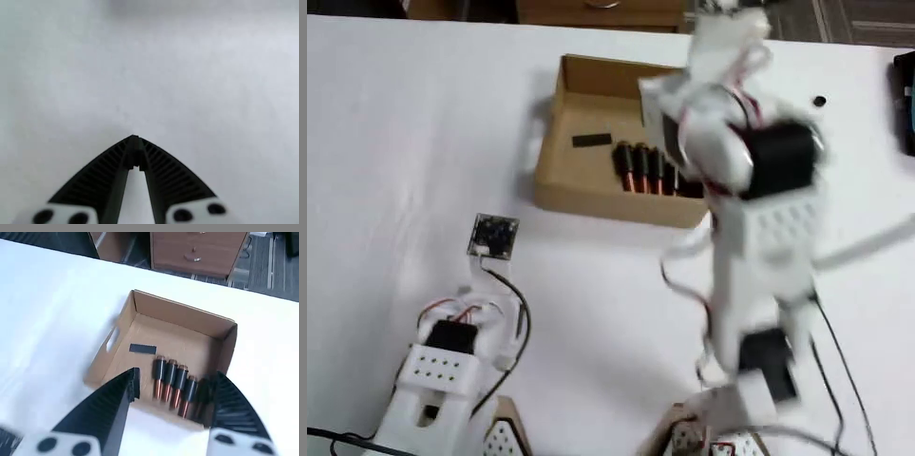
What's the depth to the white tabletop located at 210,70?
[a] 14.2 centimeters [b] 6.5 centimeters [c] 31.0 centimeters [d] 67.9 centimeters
[a] 14.2 centimeters
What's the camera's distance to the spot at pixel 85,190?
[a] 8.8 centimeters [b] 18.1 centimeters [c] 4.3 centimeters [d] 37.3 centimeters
[a] 8.8 centimeters
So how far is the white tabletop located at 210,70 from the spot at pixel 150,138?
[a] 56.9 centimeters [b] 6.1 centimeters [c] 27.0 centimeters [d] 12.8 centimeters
[b] 6.1 centimeters
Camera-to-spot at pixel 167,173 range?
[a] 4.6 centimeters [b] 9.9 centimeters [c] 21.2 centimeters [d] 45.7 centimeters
[b] 9.9 centimeters
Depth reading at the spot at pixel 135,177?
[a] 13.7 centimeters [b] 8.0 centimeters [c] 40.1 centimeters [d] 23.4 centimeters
[a] 13.7 centimeters
